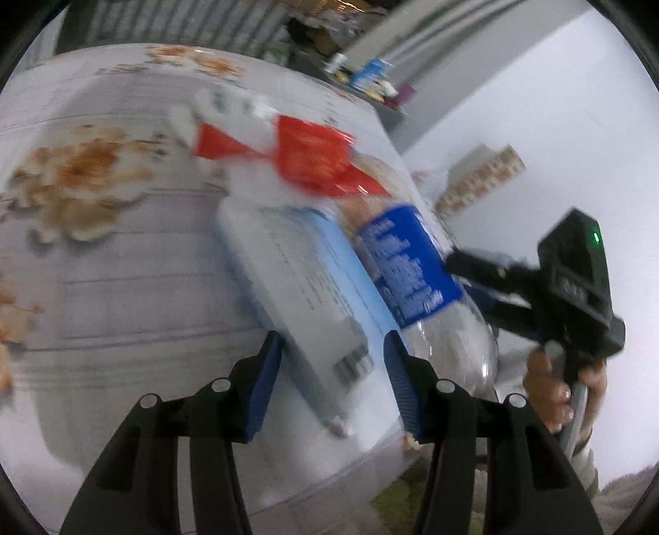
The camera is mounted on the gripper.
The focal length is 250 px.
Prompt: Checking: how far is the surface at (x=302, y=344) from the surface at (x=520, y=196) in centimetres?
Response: 180

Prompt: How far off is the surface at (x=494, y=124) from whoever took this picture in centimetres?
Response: 117

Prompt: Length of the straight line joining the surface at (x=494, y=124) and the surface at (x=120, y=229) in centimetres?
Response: 186

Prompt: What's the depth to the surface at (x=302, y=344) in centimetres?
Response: 11

